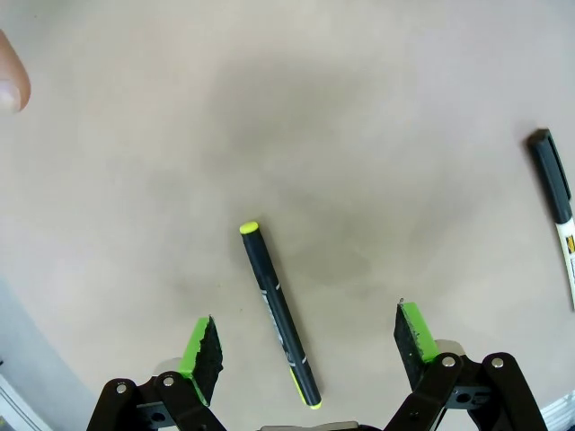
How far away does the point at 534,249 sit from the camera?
0.471 feet

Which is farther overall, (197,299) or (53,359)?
(53,359)

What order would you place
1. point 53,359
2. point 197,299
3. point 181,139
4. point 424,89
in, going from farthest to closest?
point 53,359 → point 197,299 → point 181,139 → point 424,89

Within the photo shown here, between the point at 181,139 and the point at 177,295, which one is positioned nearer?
the point at 181,139

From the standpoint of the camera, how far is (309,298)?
0.169 meters

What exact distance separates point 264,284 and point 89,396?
250 mm

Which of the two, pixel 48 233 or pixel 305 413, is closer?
pixel 48 233

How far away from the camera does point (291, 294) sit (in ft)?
0.558

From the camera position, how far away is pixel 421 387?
0.265 ft

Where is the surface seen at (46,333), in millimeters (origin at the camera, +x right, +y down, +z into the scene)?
(-216, 104, 223)

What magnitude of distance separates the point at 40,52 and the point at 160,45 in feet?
0.298

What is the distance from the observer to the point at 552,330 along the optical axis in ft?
0.525

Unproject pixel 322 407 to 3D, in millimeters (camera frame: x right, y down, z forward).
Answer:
(25, 132, 201)

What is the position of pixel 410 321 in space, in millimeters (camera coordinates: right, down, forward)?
(49, 40, 118)

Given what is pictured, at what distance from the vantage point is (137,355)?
0.678 ft

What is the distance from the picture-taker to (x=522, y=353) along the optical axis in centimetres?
16.9

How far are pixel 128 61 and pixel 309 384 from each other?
209 mm

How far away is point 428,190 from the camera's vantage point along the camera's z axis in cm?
14.2

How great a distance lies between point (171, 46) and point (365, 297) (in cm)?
15.9

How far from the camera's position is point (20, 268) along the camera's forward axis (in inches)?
7.86

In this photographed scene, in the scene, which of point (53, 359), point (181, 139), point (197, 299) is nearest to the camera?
point (181, 139)

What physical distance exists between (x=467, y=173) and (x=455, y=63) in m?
0.052

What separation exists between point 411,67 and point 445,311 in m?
0.128
